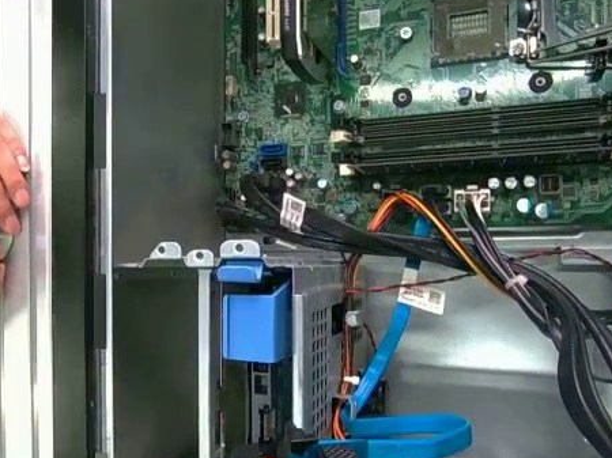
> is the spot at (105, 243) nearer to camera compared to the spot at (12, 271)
yes
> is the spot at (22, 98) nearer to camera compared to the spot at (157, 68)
no
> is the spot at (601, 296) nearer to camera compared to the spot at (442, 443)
no
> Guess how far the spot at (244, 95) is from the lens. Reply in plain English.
The spot at (244, 95) lies at roughly 0.373 meters from the camera.
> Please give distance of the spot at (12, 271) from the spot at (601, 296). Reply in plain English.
A straight line from the spot at (12, 271) to the spot at (601, 296) would be 0.448 meters long.
